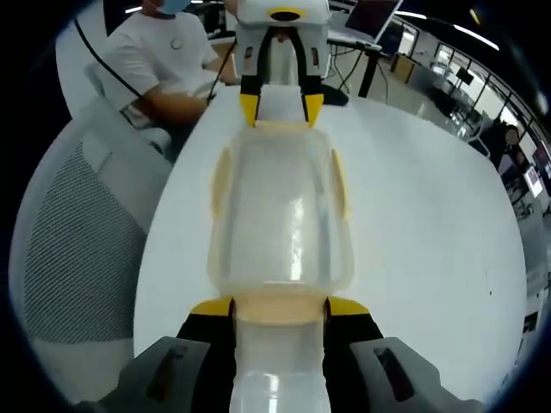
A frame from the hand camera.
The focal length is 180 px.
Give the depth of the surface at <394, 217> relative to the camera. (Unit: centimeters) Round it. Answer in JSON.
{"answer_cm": 20}

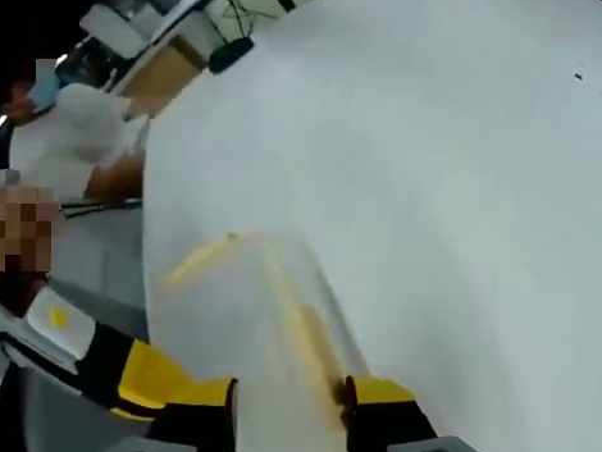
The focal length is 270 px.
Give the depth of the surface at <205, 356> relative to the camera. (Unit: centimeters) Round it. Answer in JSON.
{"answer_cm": 22}

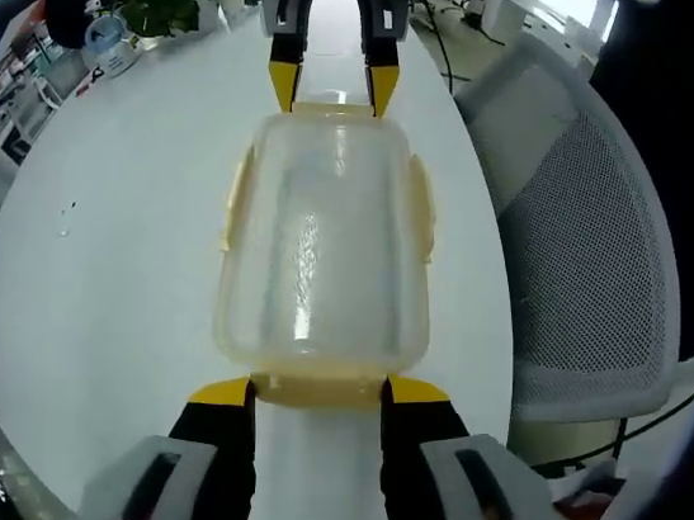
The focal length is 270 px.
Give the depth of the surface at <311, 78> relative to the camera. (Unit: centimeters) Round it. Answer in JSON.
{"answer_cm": 34}

